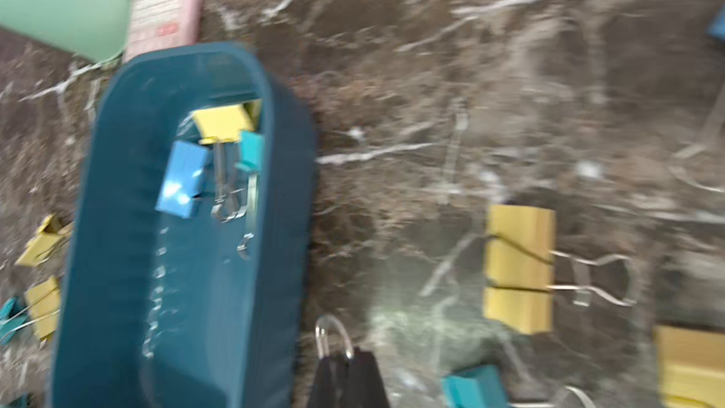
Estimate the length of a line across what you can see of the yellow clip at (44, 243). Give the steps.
Real size ≈ 5.6 cm
Opposite edges: (29, 266), (60, 222)
Size in pixels = sqrt((60 - 29)^2 + (266 - 222)^2) = 54 px
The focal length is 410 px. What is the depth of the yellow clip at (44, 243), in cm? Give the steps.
Depth = focal length * real size / size in pixels = 410 * 5.6 / 54 = 42.5 cm
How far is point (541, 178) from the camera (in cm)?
20.0
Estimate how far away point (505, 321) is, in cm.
18.7
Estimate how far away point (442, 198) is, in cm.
22.3
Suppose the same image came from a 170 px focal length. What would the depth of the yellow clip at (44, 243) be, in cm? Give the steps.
Depth = focal length * real size / size in pixels = 170 * 5.6 / 54 = 17.6 cm
